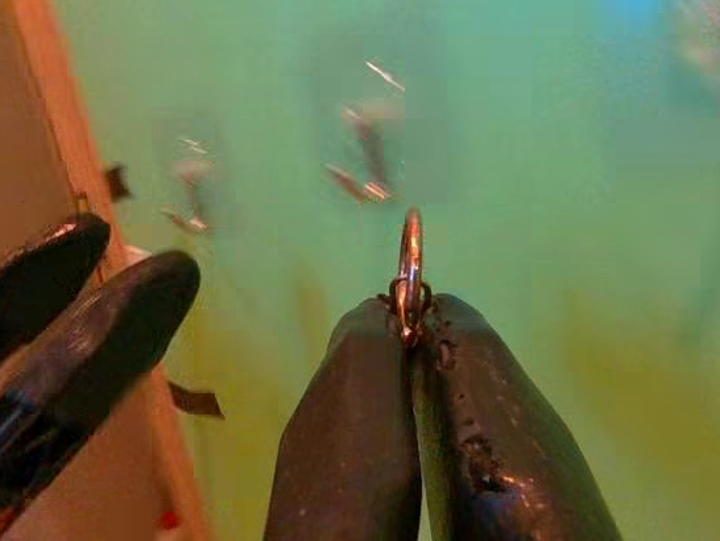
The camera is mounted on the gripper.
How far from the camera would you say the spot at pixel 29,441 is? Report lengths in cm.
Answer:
13.8 cm
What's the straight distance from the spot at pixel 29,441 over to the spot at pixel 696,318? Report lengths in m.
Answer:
0.174 m
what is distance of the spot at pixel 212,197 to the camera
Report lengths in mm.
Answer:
266 mm
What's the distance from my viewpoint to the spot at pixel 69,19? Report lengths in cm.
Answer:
32.3 cm
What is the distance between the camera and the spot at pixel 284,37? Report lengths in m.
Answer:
0.205 m
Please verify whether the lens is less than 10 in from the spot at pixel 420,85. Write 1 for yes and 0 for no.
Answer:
1
